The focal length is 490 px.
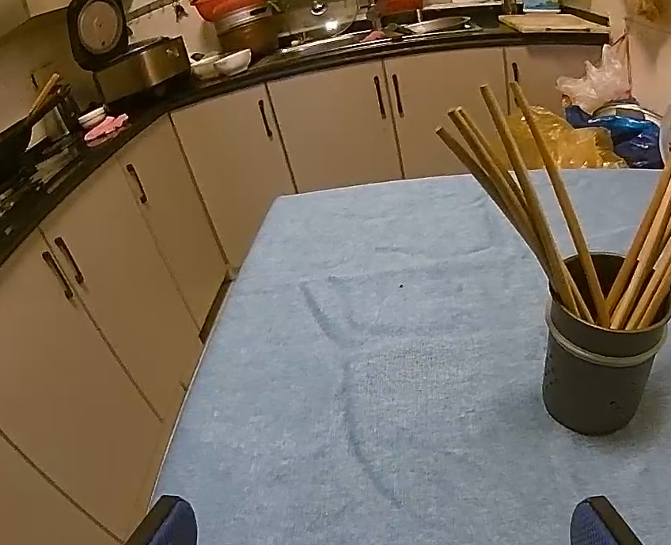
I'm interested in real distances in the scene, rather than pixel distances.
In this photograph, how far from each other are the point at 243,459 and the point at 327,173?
138.1cm

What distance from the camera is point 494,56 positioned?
4.345 feet

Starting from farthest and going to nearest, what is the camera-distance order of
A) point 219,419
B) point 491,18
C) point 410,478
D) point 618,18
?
point 491,18 > point 618,18 > point 219,419 > point 410,478

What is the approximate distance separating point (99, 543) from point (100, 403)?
33.5 centimetres

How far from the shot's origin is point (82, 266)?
1.070 meters

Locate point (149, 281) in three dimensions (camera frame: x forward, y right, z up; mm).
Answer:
(1350, -543, -9)

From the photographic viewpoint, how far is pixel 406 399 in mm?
350

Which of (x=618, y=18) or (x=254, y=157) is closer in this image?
(x=618, y=18)

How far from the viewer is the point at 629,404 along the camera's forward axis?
0.267m

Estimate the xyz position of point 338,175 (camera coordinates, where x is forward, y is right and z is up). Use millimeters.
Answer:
(1633, 6, 332)

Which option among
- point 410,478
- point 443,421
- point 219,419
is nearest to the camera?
point 410,478

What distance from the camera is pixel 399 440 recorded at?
32.0 cm

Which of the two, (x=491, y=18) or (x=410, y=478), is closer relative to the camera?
(x=410, y=478)

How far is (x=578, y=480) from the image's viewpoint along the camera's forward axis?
0.851 feet

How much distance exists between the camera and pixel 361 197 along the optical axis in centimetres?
64.3

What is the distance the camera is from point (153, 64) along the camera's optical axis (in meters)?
1.428

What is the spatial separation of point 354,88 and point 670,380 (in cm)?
133.8

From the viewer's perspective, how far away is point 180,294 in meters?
1.528

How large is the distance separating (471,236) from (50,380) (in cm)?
88.9

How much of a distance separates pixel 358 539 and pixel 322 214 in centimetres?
43.3

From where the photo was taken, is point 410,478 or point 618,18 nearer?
point 410,478

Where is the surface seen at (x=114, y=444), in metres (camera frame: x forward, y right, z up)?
(1.067, -0.562, -0.401)

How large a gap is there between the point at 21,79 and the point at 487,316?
72.24 inches
